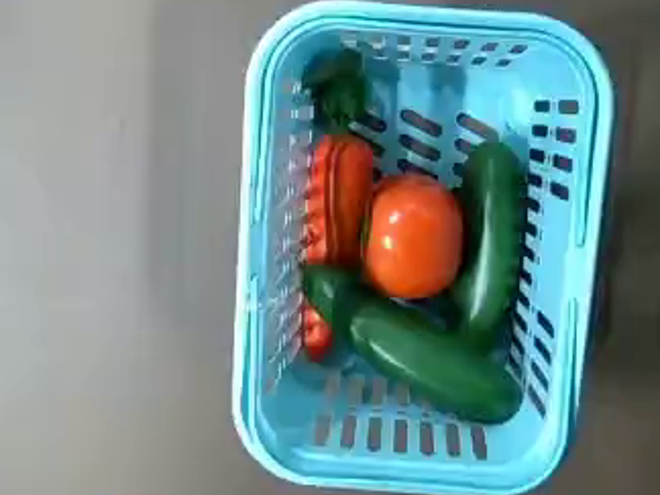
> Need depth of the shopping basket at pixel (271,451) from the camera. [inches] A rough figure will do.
About 18 inches from the camera.
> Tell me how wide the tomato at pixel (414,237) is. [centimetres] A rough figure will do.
6 centimetres or so.
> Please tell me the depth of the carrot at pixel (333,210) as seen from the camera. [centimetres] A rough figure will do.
Depth: 55 centimetres.
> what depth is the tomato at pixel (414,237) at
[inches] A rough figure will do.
It's 20 inches away.
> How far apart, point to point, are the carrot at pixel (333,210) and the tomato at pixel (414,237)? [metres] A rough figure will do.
It comes to 0.07 metres.
